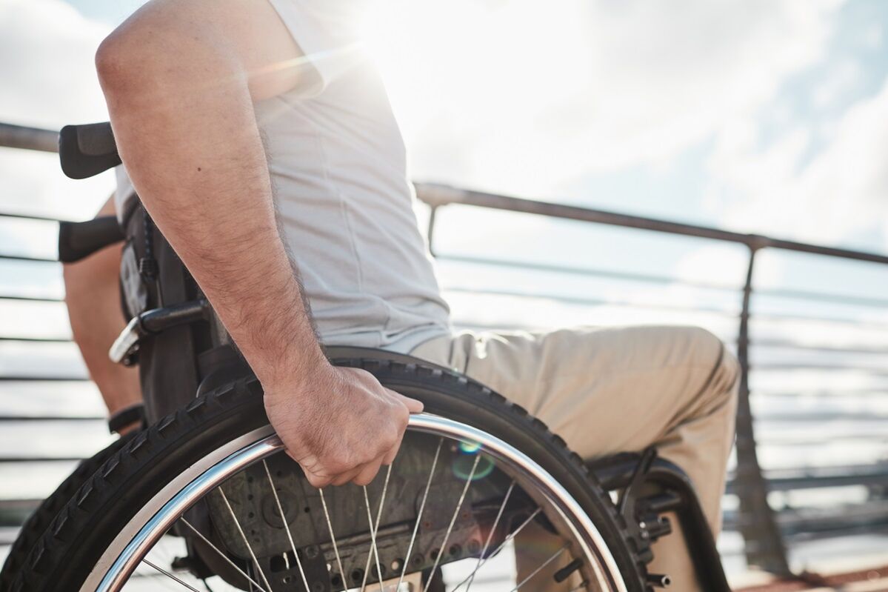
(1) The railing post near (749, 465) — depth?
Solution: Estimated at 315.0 centimetres.
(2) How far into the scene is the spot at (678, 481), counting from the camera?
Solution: Maybe 152.0 centimetres.
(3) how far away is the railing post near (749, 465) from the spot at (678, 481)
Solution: Looks like 175.6 centimetres.
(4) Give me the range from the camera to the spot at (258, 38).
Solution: Roughly 118.6 centimetres from the viewpoint.
